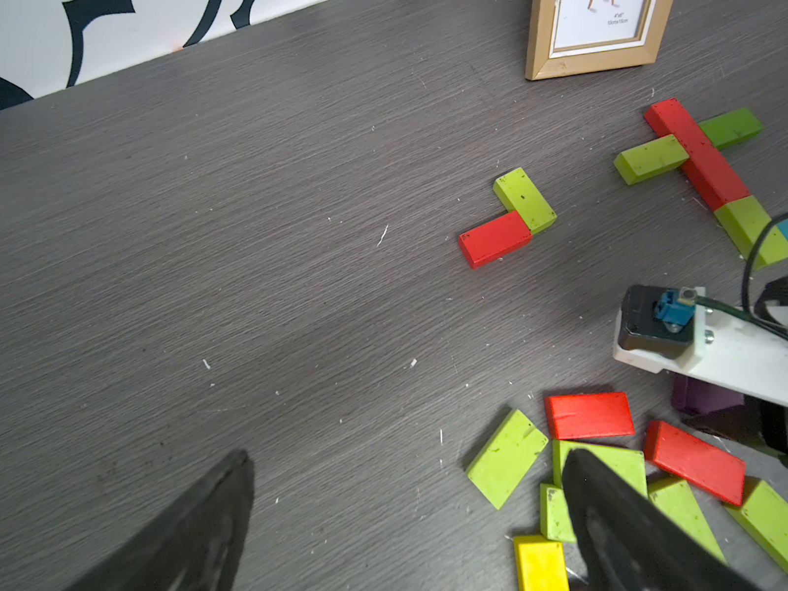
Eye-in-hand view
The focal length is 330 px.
> Checking alignment with the red block at 684,456: does the arm go left or right? Reply in plain English.
right
> Checking alignment with the lime crossbar block at 625,460: does the arm go left or right? Reply in plain English.
right
> Checking alignment with the lime green block at 497,471: does the arm go left or right? Reply in plain English.
right
